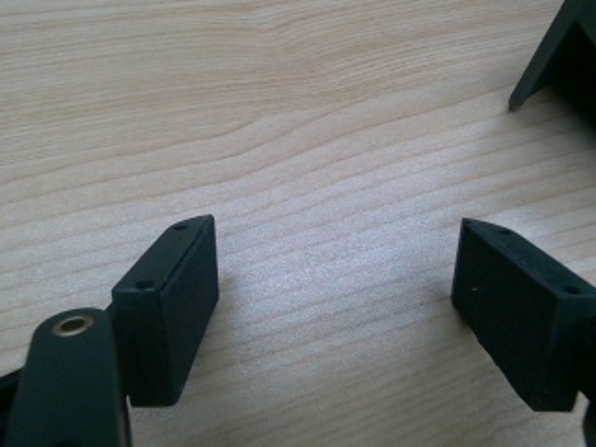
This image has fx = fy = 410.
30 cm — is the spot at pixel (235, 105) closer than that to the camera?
Yes.
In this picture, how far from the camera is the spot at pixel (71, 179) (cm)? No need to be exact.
I'd say 13 cm.
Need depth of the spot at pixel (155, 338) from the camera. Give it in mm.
Somewhere near 68 mm.
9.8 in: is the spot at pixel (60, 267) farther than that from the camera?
No.
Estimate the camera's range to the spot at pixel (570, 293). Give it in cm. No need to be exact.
It's 6 cm away.
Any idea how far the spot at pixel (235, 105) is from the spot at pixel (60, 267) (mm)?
~77 mm
